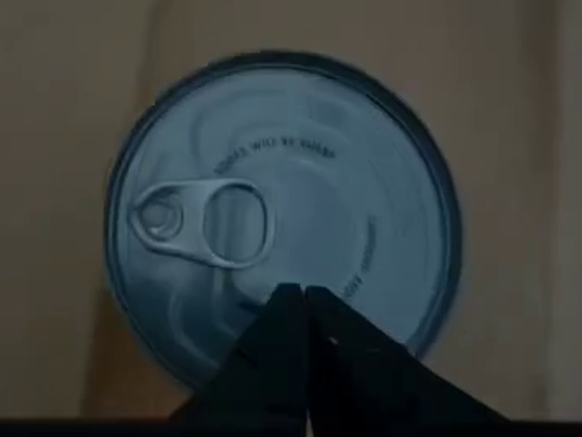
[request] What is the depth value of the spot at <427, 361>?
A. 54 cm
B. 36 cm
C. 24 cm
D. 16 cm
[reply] D
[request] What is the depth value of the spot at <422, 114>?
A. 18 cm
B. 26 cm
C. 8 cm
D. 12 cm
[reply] A
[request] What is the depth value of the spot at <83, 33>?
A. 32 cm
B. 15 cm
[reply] B
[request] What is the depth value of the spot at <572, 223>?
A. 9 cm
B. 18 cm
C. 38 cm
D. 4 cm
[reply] B
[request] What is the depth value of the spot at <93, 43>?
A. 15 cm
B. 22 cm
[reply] A
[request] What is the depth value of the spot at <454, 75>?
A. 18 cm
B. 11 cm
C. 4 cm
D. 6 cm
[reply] A
